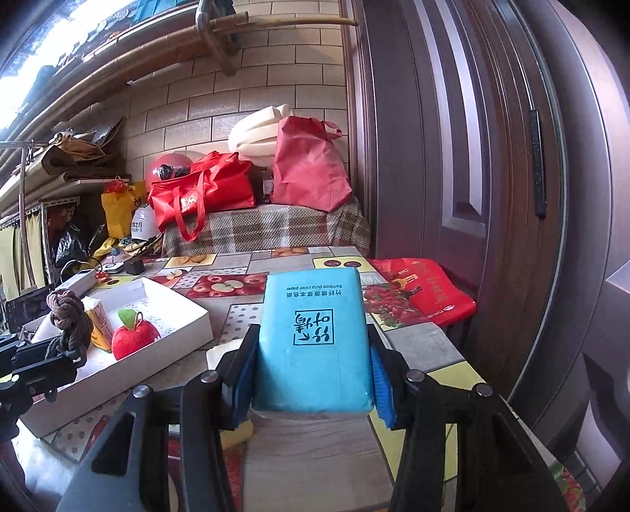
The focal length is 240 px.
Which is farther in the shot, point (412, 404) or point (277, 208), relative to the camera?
point (277, 208)

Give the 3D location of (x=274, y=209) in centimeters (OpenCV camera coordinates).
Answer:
(-12.4, -18.8, 77.2)

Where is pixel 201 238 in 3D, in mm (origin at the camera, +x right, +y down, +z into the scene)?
(-386, -102, 785)

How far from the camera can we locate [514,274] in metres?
0.362

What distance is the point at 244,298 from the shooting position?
41.5 cm

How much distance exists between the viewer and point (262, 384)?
0.090 meters

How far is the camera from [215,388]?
0.072 m

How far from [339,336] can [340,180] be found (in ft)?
2.231

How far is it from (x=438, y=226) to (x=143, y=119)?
58.82 inches

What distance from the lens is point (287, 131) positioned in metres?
0.698

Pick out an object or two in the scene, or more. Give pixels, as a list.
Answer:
- pale sponge (216, 356)

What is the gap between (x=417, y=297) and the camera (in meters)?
0.610

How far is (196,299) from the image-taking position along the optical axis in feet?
1.348

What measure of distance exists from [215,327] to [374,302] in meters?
0.247

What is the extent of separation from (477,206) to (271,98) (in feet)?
3.294

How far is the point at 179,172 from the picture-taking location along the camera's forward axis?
2.723ft

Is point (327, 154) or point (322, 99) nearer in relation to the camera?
point (327, 154)

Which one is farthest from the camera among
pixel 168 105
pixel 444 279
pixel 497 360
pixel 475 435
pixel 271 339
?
pixel 168 105
